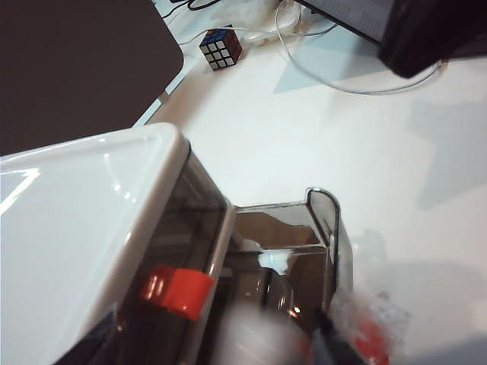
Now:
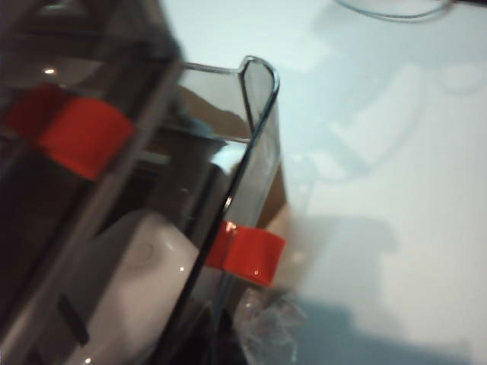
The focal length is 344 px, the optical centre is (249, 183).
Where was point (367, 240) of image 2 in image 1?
[432, 303]
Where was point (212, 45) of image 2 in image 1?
[247, 155]
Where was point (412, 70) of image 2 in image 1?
[426, 133]
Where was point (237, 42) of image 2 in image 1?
[266, 148]
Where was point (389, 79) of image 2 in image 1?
[407, 146]
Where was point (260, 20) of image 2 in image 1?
[281, 124]
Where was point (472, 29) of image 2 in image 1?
[470, 82]
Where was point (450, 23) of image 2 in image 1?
[449, 83]
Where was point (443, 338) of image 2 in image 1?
out of view
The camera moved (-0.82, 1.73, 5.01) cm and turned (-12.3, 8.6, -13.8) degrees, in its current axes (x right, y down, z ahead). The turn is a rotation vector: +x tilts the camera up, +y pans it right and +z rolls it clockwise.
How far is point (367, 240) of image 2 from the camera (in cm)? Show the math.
In image 1: (432, 303)
Lens distortion: small
Without the rotation = (432, 303) rotated by (12.3, -8.6, 13.8) degrees = (341, 250)
Disparity in x = 341 - 367 = -26 px
Pixels from centre = 341 - 249 = 92 px
Depth = (focal length * move right - pixels from centre * move ahead) / disparity = (344 * (-0.82) - 92 * 5.01) / (-26) = (-282.08 - 460.92) / (-26) = -743 / (-26) = 28.6 cm
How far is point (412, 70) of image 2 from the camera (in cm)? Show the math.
In image 1: (426, 133)
Lens distortion: small
Without the rotation = (426, 133) rotated by (12.3, -8.6, 13.8) degrees = (386, 98)
Disparity in y = 98 - 70 = 28 px
Pixels from centre = 98 - 183 = -85 px
Depth = (focal length * move down - pixels from centre * move ahead) / disparity = (344 * 1.73 - (-85) * 5.01) / 28 = (595.12 - (-425.85)) / 28 = 1020.97 / 28 = 36.5 cm
